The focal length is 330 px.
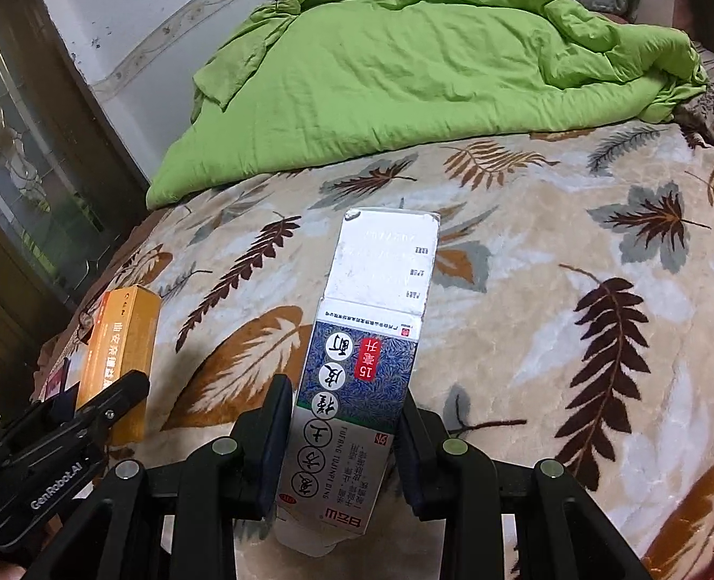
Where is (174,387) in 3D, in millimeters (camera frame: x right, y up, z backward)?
(-169, -91, -265)

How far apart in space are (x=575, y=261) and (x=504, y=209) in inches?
3.60

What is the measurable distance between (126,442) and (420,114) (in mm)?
558

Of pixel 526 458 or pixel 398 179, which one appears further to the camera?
pixel 398 179

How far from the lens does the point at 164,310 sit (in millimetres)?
375

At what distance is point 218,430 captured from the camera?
219 millimetres

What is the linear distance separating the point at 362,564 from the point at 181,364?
24.5cm

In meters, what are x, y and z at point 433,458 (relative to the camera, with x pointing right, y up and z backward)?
(0.020, -0.044, -0.077)

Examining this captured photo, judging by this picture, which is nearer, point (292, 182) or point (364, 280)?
point (364, 280)

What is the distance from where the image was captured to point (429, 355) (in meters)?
0.215

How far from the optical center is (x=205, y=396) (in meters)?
0.248

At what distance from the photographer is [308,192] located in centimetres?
48.9

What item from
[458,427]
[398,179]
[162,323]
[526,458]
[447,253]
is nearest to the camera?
[526,458]

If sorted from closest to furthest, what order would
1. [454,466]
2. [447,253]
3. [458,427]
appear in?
[454,466] → [458,427] → [447,253]

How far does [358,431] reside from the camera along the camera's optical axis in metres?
0.097

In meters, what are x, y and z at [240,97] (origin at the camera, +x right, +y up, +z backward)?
(-0.240, 0.411, -0.582)

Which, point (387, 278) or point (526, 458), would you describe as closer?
point (387, 278)

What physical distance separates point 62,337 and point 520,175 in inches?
32.67

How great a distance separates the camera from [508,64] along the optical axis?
45.1 centimetres

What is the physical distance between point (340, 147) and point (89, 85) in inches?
44.29

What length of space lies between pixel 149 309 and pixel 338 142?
44.0cm

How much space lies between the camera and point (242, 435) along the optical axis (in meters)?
0.081

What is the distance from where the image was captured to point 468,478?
66mm
